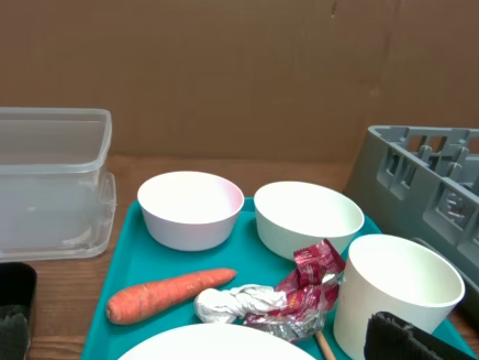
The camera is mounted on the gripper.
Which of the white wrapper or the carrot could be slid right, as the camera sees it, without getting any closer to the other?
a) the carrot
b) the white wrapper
b
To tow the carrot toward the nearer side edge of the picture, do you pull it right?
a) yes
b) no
b
